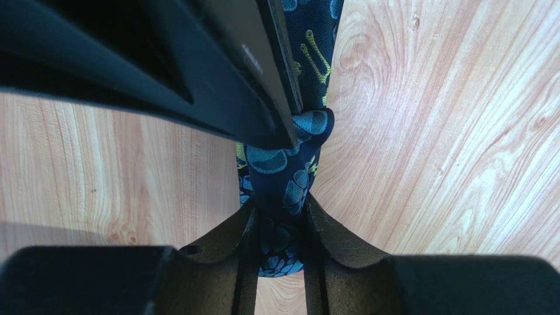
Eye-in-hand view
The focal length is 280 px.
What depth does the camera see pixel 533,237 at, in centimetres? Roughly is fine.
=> ~16 centimetres
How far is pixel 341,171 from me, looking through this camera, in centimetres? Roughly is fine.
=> ~15 centimetres
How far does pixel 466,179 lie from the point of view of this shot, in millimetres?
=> ~145 millimetres
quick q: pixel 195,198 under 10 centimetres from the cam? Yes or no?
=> No
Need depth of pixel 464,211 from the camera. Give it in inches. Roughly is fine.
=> ~6 inches
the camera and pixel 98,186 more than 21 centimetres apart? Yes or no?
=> No
